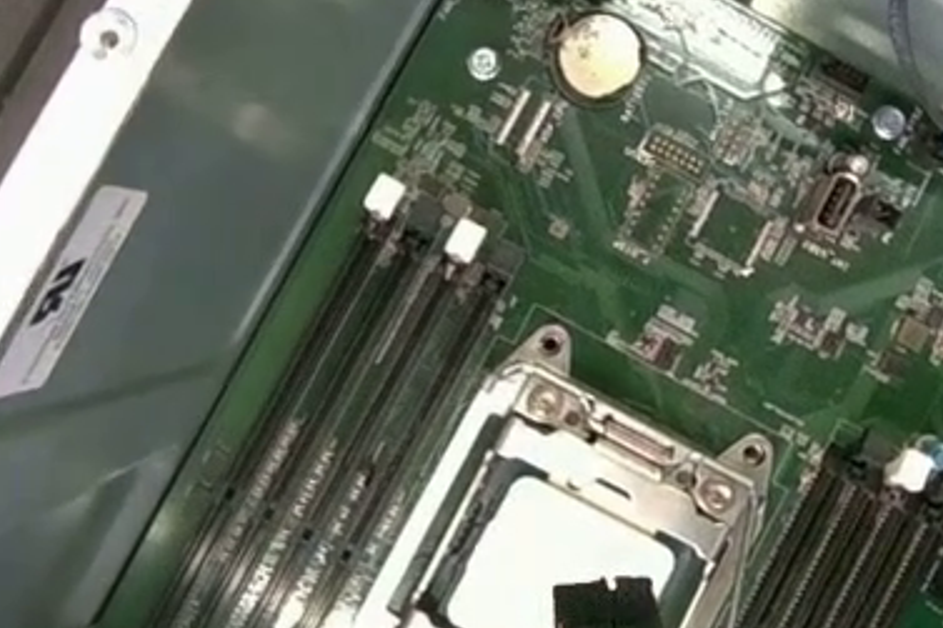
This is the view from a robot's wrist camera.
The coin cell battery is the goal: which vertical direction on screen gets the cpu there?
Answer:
up
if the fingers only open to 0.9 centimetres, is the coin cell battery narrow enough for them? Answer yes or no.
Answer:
no
